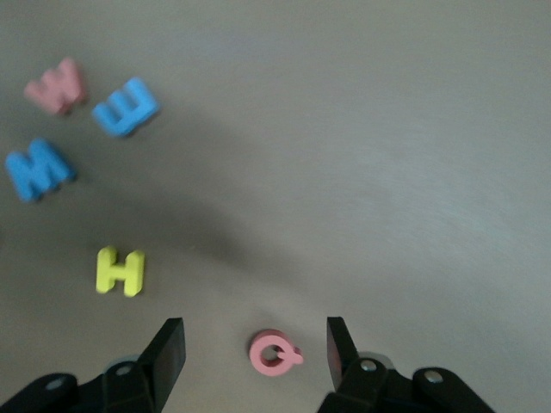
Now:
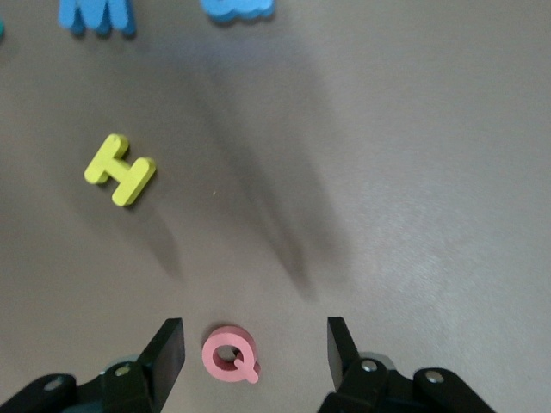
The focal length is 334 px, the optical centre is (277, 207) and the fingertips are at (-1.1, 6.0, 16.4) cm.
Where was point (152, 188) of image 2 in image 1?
[149, 269]
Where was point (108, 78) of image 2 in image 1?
[74, 215]
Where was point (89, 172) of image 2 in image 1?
[99, 285]
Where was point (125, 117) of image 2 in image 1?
[102, 233]
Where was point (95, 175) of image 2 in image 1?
[104, 285]
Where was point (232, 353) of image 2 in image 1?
[274, 351]
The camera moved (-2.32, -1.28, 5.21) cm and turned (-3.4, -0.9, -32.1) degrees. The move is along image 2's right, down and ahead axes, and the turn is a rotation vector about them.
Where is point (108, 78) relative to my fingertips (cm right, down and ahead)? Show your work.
Match in image 1: (74, 215)
Lens distortion: small, but there's too little parallax to triangulate reliably
Depth ≈ 18.5 cm
Right of the camera = (x − centre x) × depth ÷ focal length = (108 − 277) × 18.5 ÷ 334 = -9.4 cm
Down from the camera = (y − centre y) × depth ÷ focal length = (78 − 207) × 18.5 ÷ 334 = -7.1 cm
Offset = (right, down, depth) − fingertips = (-9.4, -7.1, 18.5) − (-1.1, 6.0, 16.4) = (-8.3, -13.1, 2.1) cm
Between the fingers? no
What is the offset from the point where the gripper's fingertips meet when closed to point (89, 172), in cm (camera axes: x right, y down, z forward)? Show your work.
Match in image 1: (99, 285)
Lens distortion: small
Corrected for the turn = (99, 285) rotated by (3.4, 0.9, 32.1) degrees = (97, 162)
Disparity in y = 162 − 172 = -10 px
Pixels from centre = 162 − 207 = -45 px
Depth = (focal length × move down − pixels from centre × move ahead) ÷ disparity = (334 × (-1.28) − (-45) × 5.21) ÷ (-10) = (-427.52 − (-234.45)) ÷ (-10) = -193.07 ÷ (-10) = 19.3 cm
Right of the camera = (x − centre x) × depth ÷ focal length = (89 − 277) × 19.3 ÷ 334 = -10.9 cm
Down from the camera = (y − centre y) × depth ÷ focal length = (172 − 207) × 19.3 ÷ 334 = -2.0 cm
Offset = (right, down, depth) − fingertips = (-10.9, -2.0, 19.3) − (-1.1, 6.0, 16.4) = (-9.8, -8.0, 2.9) cm
Between the fingers? no
